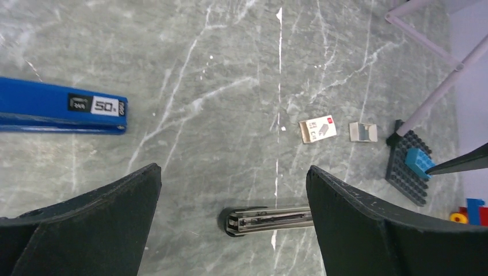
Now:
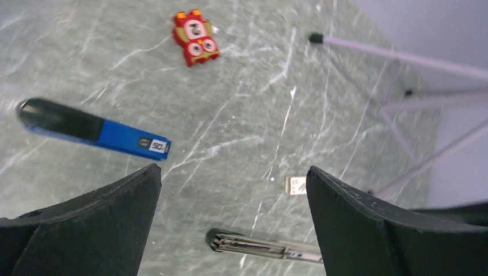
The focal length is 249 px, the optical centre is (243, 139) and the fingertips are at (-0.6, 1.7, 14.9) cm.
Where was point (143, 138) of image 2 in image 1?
[75, 97]
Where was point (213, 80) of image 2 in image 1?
[170, 11]
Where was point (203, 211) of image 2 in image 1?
[204, 189]
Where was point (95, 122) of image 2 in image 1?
out of view
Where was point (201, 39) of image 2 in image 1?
out of view
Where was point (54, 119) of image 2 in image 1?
out of view
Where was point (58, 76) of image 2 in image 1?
out of view
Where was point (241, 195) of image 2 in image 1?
[250, 157]
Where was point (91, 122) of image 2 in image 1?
out of view
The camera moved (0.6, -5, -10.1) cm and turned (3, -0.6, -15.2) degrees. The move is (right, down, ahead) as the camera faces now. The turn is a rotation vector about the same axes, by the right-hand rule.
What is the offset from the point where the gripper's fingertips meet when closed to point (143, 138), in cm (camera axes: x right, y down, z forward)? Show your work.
In image 1: (75, 97)
Lens distortion: small
Without the rotation = (75, 97) rotated by (-3, 0.6, 15.2) degrees = (96, 69)
Disparity in y = 69 − 138 = -69 px
Pixels from centre = 69 − 139 = -70 px
Depth = (focal length × move down − pixels from centre × move ahead) / disparity = (249 × (-5) − (-70) × (-10.1)) / (-69) = (-1245 − 707) / (-69) = -1952 / (-69) = 28.3 cm
Right of the camera = (x − centre x) × depth / focal length = (143 − 243) × 28.3 / 249 = -11.4 cm
Down from the camera = (y − centre y) × depth / focal length = (138 − 139) × 28.3 / 249 = -0.1 cm
Offset = (right, down, depth) − fingertips = (-11.4, -0.1, 28.3) − (-0.6, 1.7, 14.9) = (-10.8, -1.8, 13.4) cm
Between the fingers? no
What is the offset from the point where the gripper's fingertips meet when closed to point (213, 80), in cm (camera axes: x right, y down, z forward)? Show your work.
In image 1: (170, 11)
Lens distortion: small
Without the rotation = (170, 11) rotated by (-3, 0.6, 15.2) degrees = (208, 13)
Disparity in y = 13 − 80 = -67 px
Pixels from centre = 13 − 139 = -126 px
Depth = (focal length × move down − pixels from centre × move ahead) / disparity = (249 × (-5) − (-126) × (-10.1)) / (-67) = (-1245 − 1272.6) / (-67) = -2517.6 / (-67) = 37.6 cm
Right of the camera = (x − centre x) × depth / focal length = (213 − 243) × 37.6 / 249 = -4.5 cm
Down from the camera = (y − centre y) × depth / focal length = (80 − 139) × 37.6 / 249 = -8.9 cm
Offset = (right, down, depth) − fingertips = (-4.5, -8.9, 37.6) − (-0.6, 1.7, 14.9) = (-3.9, -10.6, 22.7) cm
Between the fingers? no
